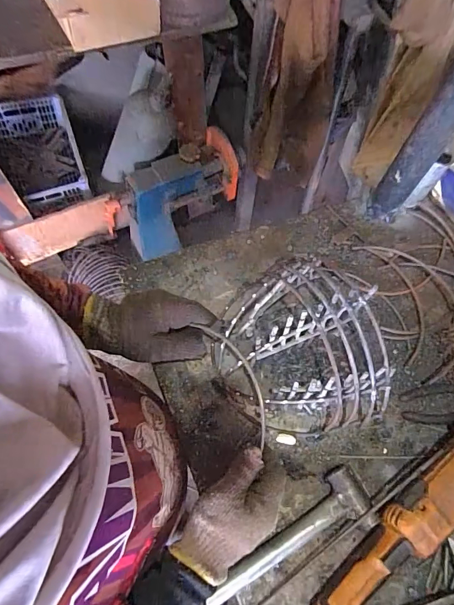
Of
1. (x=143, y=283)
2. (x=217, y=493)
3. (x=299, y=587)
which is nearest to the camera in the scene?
(x=217, y=493)

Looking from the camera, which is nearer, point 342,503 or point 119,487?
point 119,487

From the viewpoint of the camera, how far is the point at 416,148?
524 millimetres

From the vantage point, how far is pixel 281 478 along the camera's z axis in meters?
0.39

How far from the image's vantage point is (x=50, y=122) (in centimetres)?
162.1

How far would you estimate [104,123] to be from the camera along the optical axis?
182.4cm

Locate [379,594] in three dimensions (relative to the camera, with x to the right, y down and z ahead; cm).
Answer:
(17.8, 34.1, 41.0)

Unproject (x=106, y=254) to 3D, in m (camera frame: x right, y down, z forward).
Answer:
(-0.445, -0.162, 1.501)

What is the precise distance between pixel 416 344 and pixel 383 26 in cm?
87.4

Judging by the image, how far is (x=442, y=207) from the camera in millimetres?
650

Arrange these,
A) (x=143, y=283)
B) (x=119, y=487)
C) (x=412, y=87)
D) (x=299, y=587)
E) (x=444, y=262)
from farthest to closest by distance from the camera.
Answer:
1. (x=412, y=87)
2. (x=444, y=262)
3. (x=143, y=283)
4. (x=299, y=587)
5. (x=119, y=487)

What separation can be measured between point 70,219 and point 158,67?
0.57 metres

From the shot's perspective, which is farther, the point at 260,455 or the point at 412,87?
the point at 412,87

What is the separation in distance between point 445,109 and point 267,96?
69.0 cm

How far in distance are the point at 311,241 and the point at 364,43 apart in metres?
0.76

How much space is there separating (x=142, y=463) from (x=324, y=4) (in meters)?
0.96

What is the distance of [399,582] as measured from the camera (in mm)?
416

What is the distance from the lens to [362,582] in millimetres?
381

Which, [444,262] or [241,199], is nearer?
[444,262]

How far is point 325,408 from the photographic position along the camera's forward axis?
0.51m

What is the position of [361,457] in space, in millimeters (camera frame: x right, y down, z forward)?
(175, 205, 479)

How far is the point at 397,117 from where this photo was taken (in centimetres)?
104.8

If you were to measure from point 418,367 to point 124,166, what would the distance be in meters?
1.15
